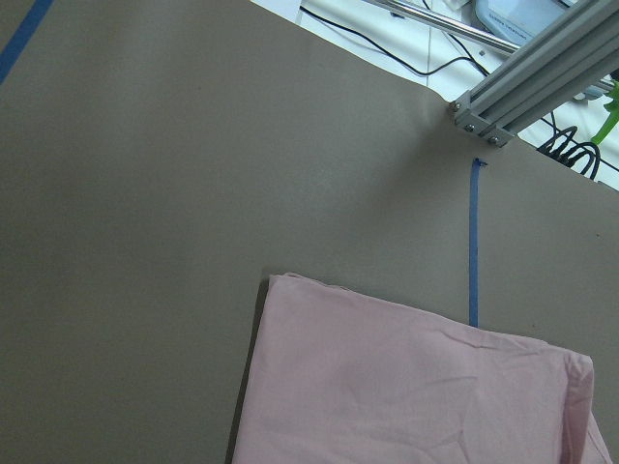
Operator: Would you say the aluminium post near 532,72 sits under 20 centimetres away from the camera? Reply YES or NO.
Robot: NO
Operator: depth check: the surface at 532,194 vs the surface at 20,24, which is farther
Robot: the surface at 532,194
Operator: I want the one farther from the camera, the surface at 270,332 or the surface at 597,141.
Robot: the surface at 597,141
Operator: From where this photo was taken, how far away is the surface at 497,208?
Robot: 45 centimetres
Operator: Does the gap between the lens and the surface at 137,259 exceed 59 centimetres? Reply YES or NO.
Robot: NO
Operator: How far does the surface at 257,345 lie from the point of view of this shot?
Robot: 30 centimetres
